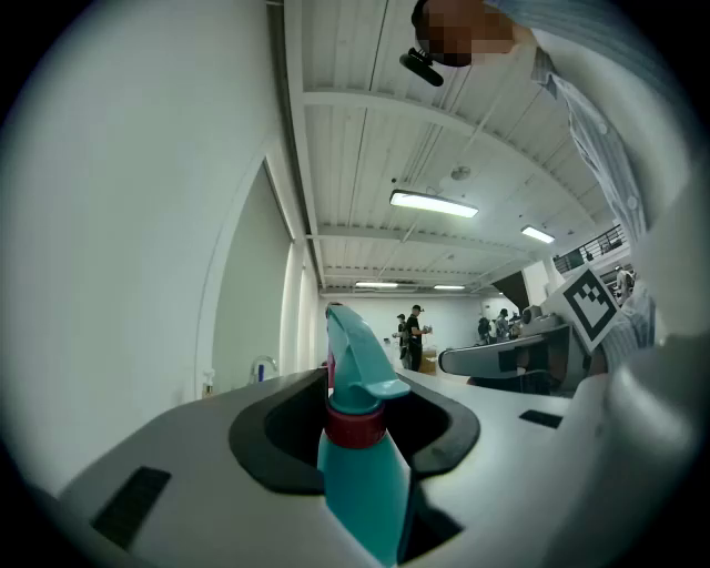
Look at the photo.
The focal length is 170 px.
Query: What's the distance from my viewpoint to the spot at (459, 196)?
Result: approx. 2.08m
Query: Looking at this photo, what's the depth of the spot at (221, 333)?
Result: approx. 0.81m
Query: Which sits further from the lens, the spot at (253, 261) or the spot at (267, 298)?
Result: the spot at (267, 298)
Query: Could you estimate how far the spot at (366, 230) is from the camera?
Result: approx. 2.87m
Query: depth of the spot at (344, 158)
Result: approx. 1.61m
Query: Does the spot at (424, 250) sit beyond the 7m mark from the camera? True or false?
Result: false
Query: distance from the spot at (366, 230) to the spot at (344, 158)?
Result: approx. 1.38m
